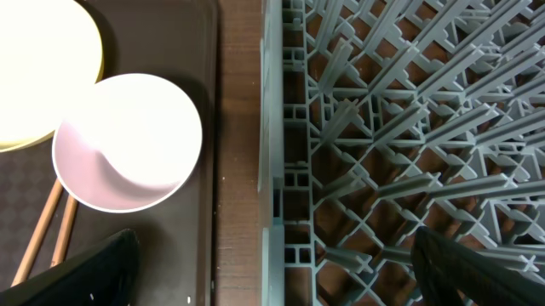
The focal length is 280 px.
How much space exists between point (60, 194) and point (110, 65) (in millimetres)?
139

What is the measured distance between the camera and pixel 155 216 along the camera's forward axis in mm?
254

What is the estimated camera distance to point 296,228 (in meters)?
0.247

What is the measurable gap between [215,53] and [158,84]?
0.088 metres

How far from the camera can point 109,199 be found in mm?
228

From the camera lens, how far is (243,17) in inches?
12.58

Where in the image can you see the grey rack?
(408, 127)

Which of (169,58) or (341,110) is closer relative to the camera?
(341,110)

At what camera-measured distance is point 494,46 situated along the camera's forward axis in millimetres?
305

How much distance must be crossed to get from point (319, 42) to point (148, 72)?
183 millimetres

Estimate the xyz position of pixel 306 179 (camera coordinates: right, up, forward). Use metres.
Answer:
(0.034, -0.026, 0.257)

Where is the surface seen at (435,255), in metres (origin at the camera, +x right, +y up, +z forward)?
(0.049, -0.031, 0.082)

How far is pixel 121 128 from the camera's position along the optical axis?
0.260 metres

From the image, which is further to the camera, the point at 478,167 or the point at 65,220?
the point at 478,167

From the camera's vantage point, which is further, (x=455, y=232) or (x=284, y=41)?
(x=284, y=41)

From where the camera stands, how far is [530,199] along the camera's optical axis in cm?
26.4

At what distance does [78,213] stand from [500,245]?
388 mm

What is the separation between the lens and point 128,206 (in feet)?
0.709
